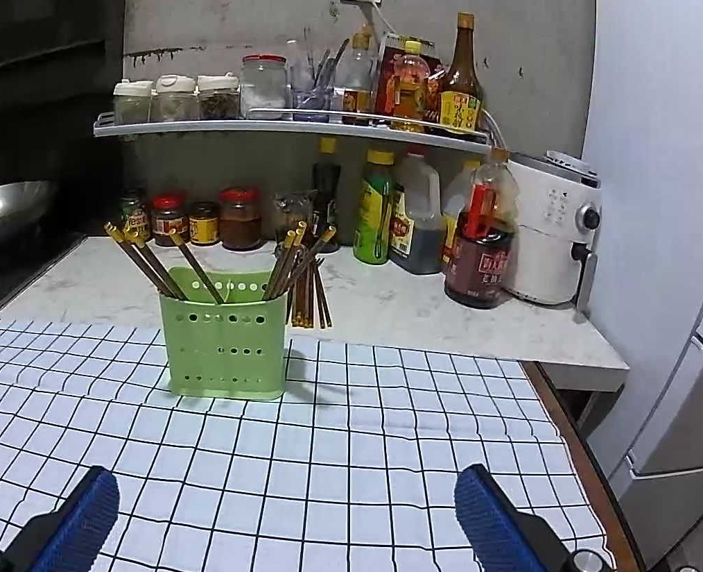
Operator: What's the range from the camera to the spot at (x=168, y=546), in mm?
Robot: Approx. 283 mm
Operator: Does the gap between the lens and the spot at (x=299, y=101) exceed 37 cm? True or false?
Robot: True
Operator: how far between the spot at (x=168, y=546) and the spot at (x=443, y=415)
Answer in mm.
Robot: Approx. 341 mm
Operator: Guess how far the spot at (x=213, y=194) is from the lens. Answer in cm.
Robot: Approx. 93.1 cm
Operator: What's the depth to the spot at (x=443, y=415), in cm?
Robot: Approx. 49.2 cm
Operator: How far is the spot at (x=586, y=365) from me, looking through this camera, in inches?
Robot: Approx. 26.1 in
